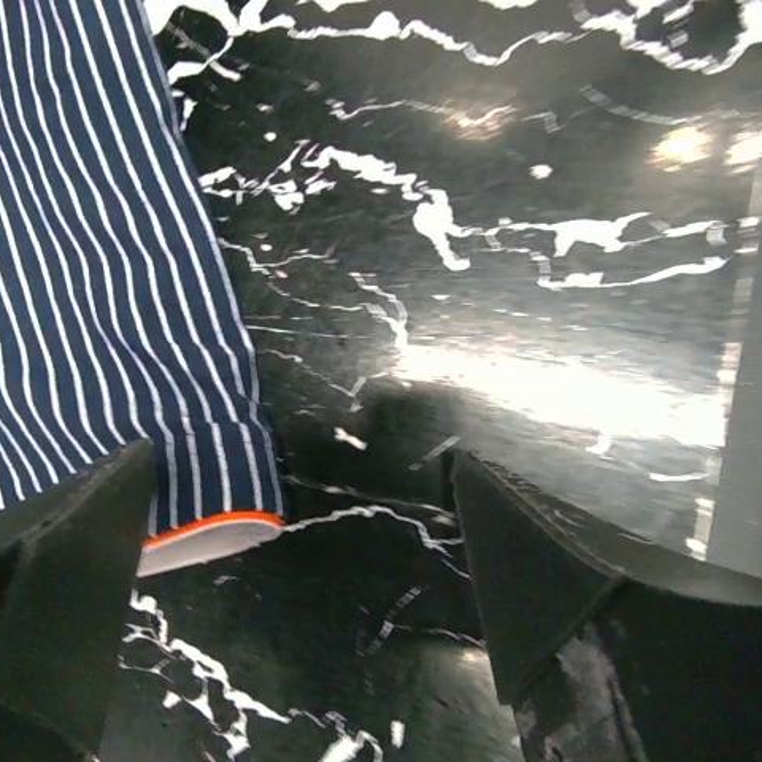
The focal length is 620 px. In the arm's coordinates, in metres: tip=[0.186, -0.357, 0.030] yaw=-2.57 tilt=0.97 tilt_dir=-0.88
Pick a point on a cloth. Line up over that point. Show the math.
Cloth: at (21, 310)
Going straight down, the gripper lands at: (318, 465)
Gap right in the picture: about -0.089 m
Gap up in the picture: about 0.043 m
Picture right, in the arm's axes = (cos(yaw), sin(yaw)) = (cos(-2.57), sin(-2.57)) = (-0.841, -0.541)
Picture up, in the arm's axes = (-sin(yaw), cos(yaw)) = (0.541, -0.841)
Move = gap right * picture right + gap up * picture up = -0.089 * (-0.841, -0.541) + 0.043 * (0.541, -0.841) = (0.098, 0.012) m
Goal = tip + move = (0.186, -0.357) + (0.098, 0.012) = (0.284, -0.345) m
Length of the move = sqrt(0.098^2 + 0.012^2) = 0.099 m
Lined up to begin with (within 0.02 m)? 0.099 >= 0.02, so no
